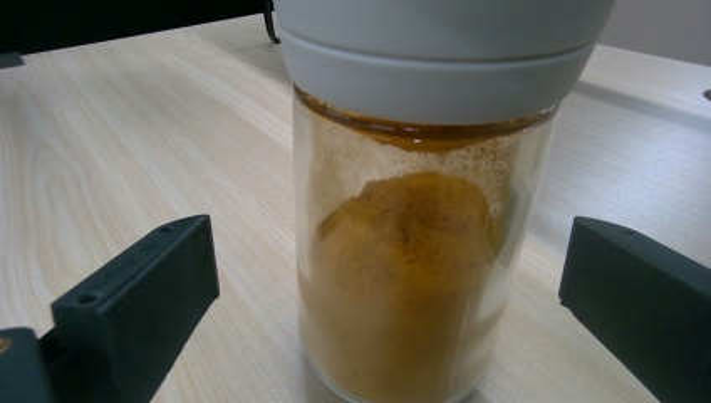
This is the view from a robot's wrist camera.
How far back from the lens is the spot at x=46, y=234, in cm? 20.4 cm
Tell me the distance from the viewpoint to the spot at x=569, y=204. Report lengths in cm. 21.5 cm
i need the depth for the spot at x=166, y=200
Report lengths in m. 0.223 m
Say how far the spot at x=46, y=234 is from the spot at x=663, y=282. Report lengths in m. 0.269 m
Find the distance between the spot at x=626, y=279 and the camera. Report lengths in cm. 7.3 cm
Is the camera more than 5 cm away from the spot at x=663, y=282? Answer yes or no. Yes
